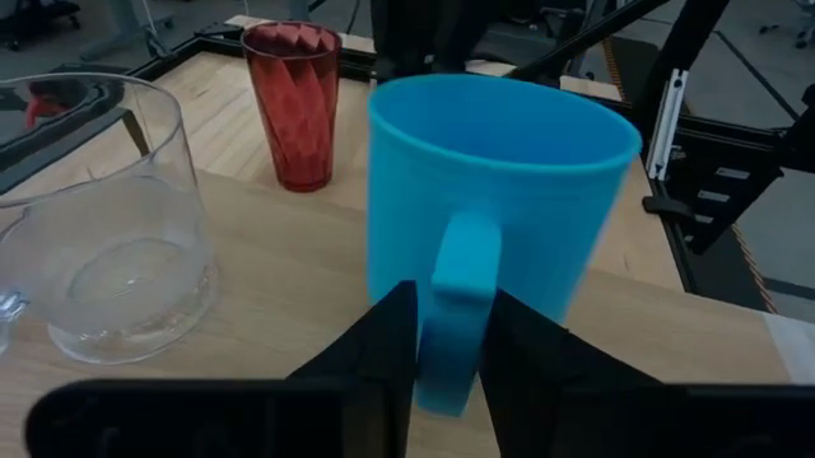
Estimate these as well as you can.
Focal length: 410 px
how far in front of the tool tip is the blue mug, along the approach
Use centimeters.
0.8
how far in front of the tool tip is the red cup, along the approach
Use centimeters.
29.7
To aim straight at the blue mug, how far up or down in the gripper's frame should the gripper travel? Use centimeters. Use signs: + is up.
+3.0
